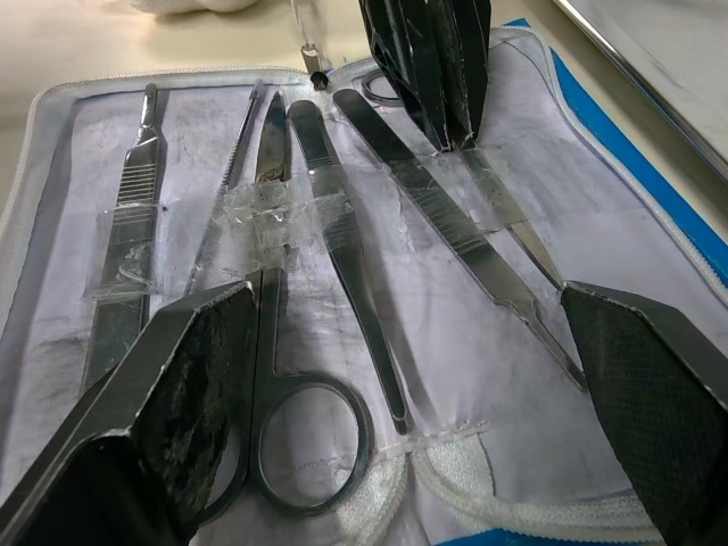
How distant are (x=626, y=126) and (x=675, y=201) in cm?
3.3

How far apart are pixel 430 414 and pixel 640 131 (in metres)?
0.11

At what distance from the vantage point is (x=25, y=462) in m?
0.08

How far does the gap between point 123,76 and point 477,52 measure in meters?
0.12

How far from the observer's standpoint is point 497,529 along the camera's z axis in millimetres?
74

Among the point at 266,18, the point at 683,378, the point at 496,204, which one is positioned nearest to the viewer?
the point at 683,378

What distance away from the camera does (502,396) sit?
0.09 metres

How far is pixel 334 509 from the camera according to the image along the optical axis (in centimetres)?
7.6

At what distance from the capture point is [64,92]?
0.15 m

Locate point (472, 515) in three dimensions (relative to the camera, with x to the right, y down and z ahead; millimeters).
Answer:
(19, 42, 75)

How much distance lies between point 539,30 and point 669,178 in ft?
0.28

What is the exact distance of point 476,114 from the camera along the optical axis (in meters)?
0.13

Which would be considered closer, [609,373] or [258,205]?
[609,373]

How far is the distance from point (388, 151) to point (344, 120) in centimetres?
2.1

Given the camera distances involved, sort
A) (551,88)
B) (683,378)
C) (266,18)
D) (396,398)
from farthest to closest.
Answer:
1. (266,18)
2. (551,88)
3. (396,398)
4. (683,378)

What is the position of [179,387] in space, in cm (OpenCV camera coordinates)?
(-2.7, 1.7, 6.5)

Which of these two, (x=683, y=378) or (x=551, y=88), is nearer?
(x=683, y=378)

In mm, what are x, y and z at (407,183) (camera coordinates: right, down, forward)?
(12, -23, 121)

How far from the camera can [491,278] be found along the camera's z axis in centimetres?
10.3

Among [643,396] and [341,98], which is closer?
[643,396]

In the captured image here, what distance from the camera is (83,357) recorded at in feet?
0.30

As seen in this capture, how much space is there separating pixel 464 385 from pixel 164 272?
7.2 cm

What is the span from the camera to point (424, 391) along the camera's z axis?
8.8cm
